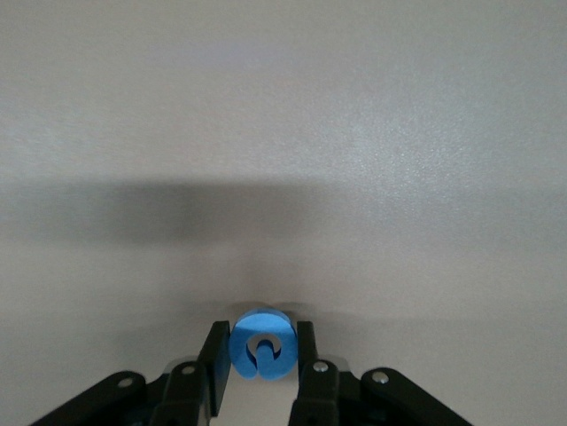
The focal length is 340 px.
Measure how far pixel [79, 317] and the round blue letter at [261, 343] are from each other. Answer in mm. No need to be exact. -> 90 millimetres
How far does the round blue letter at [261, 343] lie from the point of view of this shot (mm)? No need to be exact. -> 149 millimetres
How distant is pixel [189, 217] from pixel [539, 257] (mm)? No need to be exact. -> 166 millimetres
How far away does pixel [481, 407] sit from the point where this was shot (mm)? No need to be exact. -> 168 millimetres
